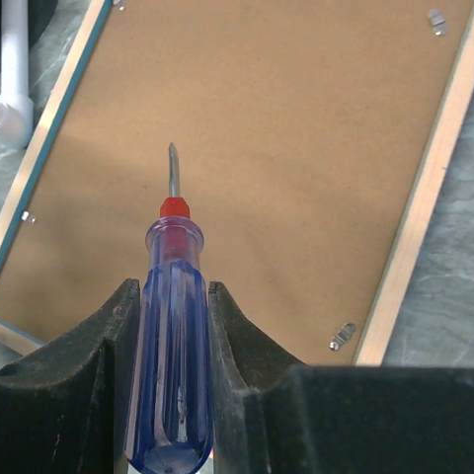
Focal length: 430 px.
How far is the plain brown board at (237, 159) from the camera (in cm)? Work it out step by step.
Actual size ~ 32.4 cm
Edge pixels: (71, 103), (426, 223)
Apparent size = sqrt((426 - 71)**2 + (223 - 103)**2) = 375 px
Distance from the camera = focal length * actual size / apparent size = 430 * 32.4 / 375 = 37.2 cm
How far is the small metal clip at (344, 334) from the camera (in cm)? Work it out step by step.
Actual size ~ 2.3 cm
Edge pixels: (332, 348), (353, 324)
Apparent size = sqrt((353 - 332)**2 + (348 - 324)**2) = 32 px
Distance from the camera = focal length * actual size / apparent size = 430 * 2.3 / 32 = 30.9 cm
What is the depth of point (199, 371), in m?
0.119
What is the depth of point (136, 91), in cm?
39.5
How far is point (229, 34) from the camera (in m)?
0.378
